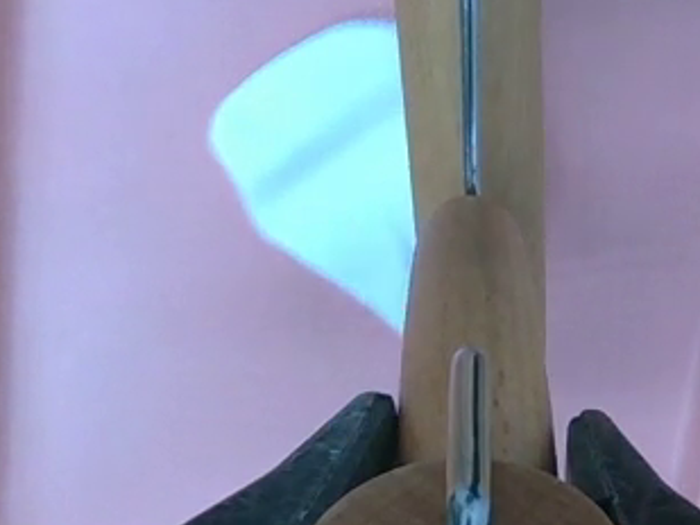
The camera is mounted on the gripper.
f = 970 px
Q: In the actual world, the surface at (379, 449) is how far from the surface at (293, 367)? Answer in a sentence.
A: The vector from the surface at (379, 449) to the surface at (293, 367) has a length of 17.1 centimeters.
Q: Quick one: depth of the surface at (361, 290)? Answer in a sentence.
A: In this image, the depth of the surface at (361, 290) is roughly 28.7 centimeters.
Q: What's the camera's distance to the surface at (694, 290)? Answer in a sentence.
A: The surface at (694, 290) has a depth from the camera of 29.5 centimeters.
